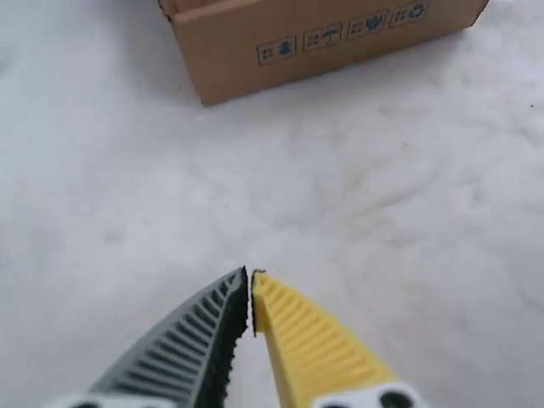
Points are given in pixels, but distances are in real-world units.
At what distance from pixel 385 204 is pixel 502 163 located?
0.190 ft

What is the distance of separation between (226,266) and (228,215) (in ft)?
0.085

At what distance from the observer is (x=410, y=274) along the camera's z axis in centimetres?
16.7

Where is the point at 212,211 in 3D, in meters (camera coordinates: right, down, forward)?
(-0.030, 0.003, 0.190)

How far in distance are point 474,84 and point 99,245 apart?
0.208 metres

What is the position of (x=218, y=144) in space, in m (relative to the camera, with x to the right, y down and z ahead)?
(-0.030, -0.033, 0.209)

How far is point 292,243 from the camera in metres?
0.178

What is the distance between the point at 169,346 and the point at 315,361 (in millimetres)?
35

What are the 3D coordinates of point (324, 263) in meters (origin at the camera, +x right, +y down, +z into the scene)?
(0.023, 0.026, 0.173)

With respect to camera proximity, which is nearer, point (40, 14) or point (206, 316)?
point (206, 316)

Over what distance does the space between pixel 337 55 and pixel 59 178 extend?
0.168 m

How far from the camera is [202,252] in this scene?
182 mm

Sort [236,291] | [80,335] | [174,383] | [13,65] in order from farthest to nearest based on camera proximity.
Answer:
[13,65]
[80,335]
[236,291]
[174,383]

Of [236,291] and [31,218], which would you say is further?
[31,218]

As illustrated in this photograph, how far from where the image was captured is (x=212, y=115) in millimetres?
218

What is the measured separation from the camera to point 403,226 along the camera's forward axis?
17.5 cm

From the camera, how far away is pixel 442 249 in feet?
0.554

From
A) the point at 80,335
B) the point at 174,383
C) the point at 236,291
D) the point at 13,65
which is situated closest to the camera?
the point at 174,383

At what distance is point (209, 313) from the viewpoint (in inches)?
4.12

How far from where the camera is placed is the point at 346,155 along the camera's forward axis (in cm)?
19.2

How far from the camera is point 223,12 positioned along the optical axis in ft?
0.544

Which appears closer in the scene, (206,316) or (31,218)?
(206,316)

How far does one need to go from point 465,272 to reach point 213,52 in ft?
0.497
